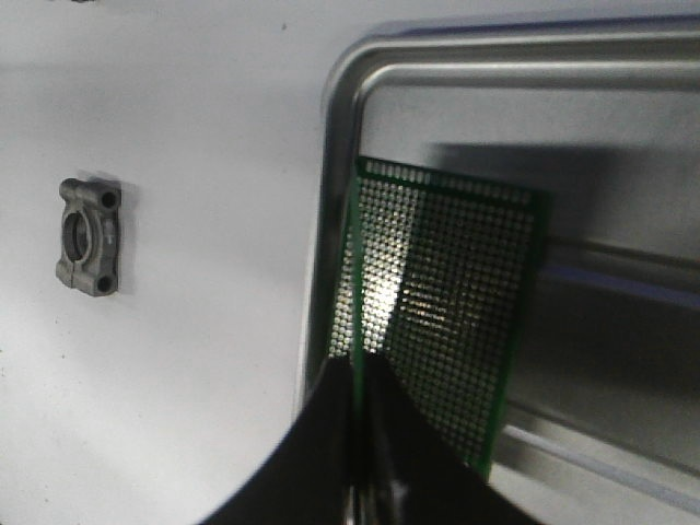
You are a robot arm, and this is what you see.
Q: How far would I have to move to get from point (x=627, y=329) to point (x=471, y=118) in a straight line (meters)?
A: I'd say 0.064 meters.
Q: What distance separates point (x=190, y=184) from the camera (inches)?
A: It's 8.7 inches away.
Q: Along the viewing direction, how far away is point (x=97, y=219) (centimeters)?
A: Roughly 25.0 centimeters from the viewpoint.
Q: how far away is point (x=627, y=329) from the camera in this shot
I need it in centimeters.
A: 12.3 centimeters, roughly.
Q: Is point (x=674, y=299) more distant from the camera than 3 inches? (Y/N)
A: Y.
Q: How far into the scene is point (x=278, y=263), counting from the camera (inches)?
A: About 7.6 inches.
